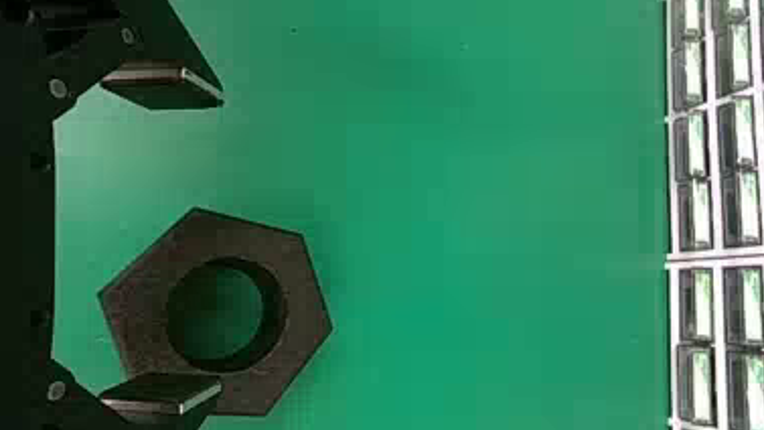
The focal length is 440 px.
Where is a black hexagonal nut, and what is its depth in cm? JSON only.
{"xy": [211, 238], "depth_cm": 19.0}
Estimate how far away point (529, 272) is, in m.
0.36
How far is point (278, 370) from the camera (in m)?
0.20
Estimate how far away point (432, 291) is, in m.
0.31
